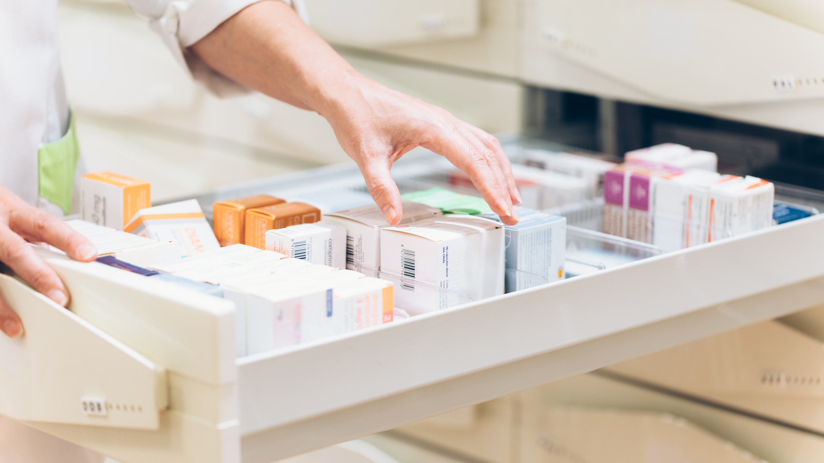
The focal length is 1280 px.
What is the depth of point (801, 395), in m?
1.287
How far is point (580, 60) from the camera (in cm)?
155.5
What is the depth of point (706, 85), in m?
1.394
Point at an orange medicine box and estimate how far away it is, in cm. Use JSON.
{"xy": [276, 220], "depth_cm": 104.4}
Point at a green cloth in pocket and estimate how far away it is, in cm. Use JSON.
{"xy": [59, 168], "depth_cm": 117.4}
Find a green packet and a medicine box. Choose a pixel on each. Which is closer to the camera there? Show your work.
Green packet: at (449, 201), depth ≈ 111.3 cm
Medicine box: at (446, 255), depth ≈ 97.1 cm
Depths: 97.1 < 111.3
Answer: medicine box
